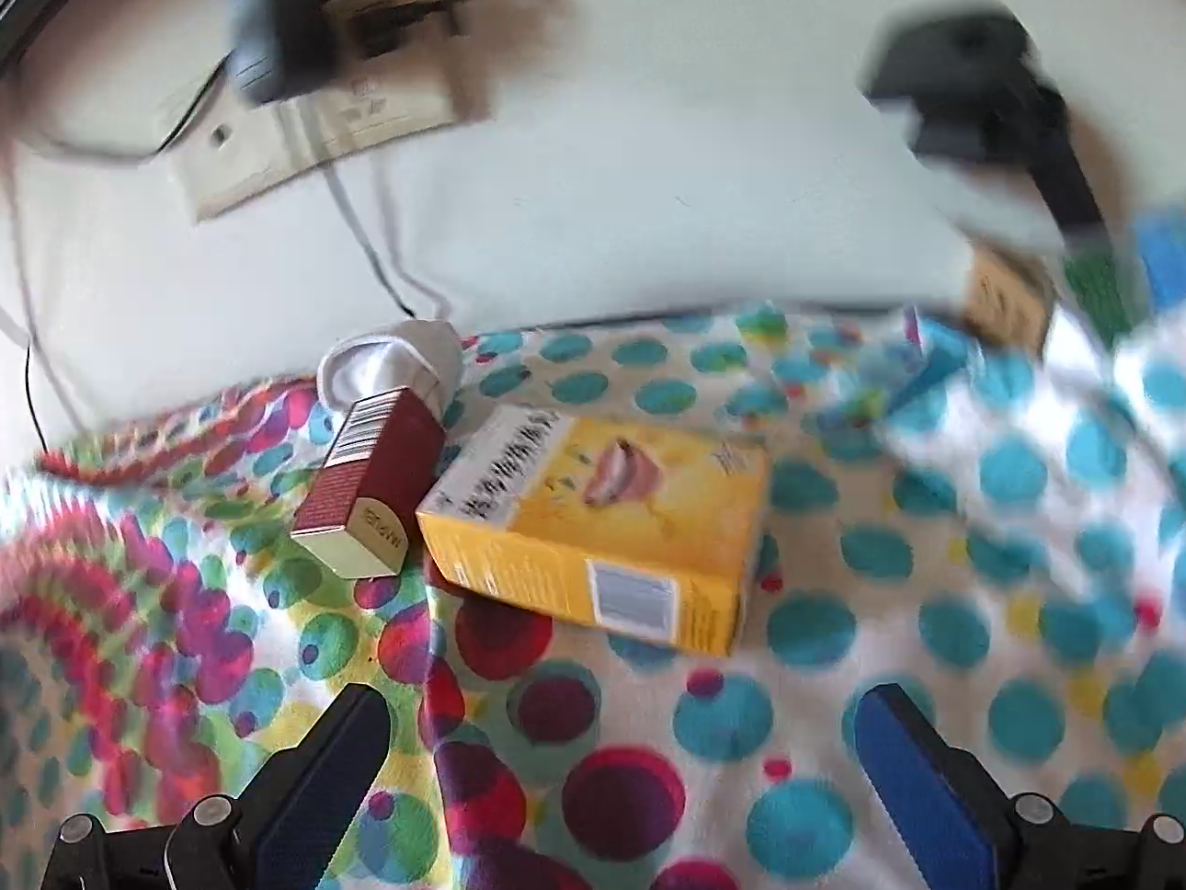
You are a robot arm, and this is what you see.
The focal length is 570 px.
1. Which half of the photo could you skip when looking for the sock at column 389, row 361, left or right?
Right
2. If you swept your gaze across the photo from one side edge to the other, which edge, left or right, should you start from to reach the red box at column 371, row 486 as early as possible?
Left
